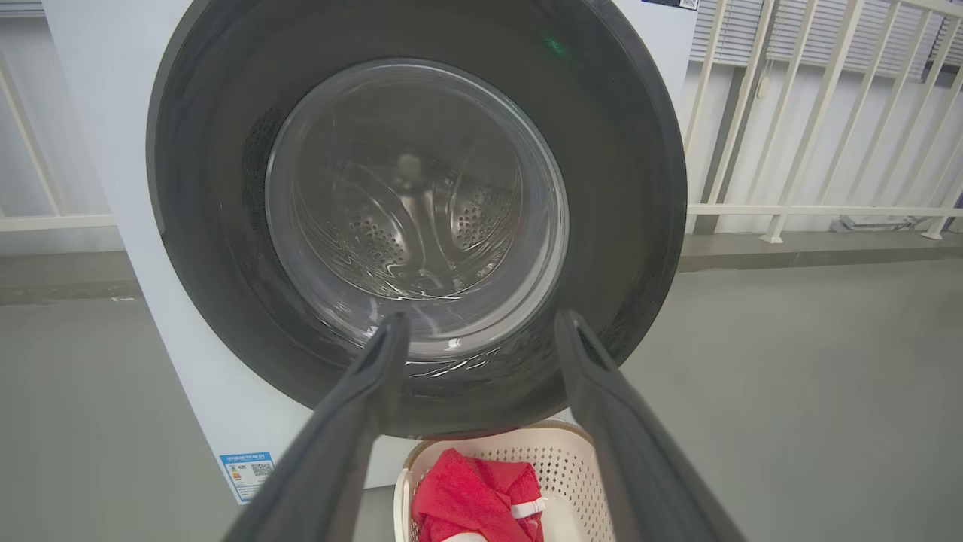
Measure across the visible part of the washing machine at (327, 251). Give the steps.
Actual span ≈ 54.9 cm
Edge pixels: (128, 251), (678, 251)
Span in the image = 678 − 128 = 550 px
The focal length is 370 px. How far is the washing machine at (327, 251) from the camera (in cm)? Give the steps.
Depth = focal length × actual span ÷ span in the image = 370 × 54.9 ÷ 550 = 36.9 cm
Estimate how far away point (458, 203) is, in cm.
43.4
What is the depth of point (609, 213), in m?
0.348
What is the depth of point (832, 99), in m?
1.219
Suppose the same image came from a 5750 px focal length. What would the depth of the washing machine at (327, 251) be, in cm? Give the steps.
Depth = focal length × actual span ÷ span in the image = 5750 × 54.9 ÷ 550 = 574.0 cm
